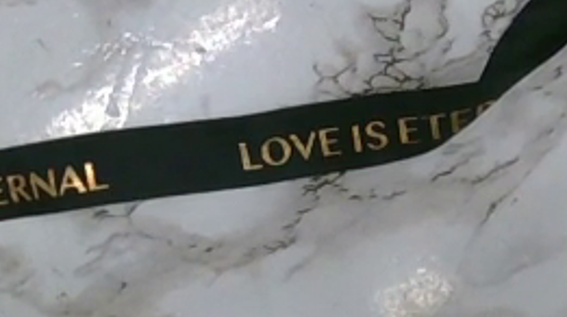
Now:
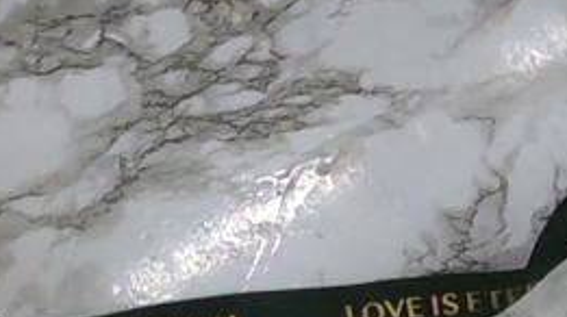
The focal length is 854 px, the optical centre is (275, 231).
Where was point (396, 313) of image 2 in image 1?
[306, 151]
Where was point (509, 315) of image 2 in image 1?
[454, 148]
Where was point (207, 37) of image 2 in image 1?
out of view
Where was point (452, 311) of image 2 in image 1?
[380, 144]
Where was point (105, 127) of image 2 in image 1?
out of view
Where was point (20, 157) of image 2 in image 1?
out of view
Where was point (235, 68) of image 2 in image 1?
out of view
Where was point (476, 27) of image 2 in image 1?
out of view
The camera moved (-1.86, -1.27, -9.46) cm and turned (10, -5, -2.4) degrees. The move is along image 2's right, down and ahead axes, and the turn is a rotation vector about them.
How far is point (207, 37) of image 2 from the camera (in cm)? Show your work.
In image 1: out of view, so can't triangulate
Estimated depth ≈ 39.3 cm
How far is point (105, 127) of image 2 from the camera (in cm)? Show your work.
In image 1: out of view, so can't triangulate
Estimated depth ≈ 39.9 cm
